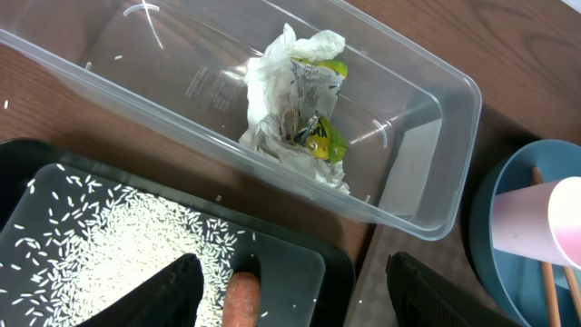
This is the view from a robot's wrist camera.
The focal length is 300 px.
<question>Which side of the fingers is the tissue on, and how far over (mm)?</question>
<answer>20 mm to the left</answer>
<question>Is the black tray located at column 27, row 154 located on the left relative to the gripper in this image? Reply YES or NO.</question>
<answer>YES</answer>
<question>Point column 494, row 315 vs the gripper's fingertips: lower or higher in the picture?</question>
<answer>lower</answer>
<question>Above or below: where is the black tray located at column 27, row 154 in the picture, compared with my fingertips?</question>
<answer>above</answer>
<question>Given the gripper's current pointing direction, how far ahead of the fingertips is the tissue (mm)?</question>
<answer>186 mm</answer>
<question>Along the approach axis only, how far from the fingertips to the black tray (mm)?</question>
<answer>118 mm</answer>
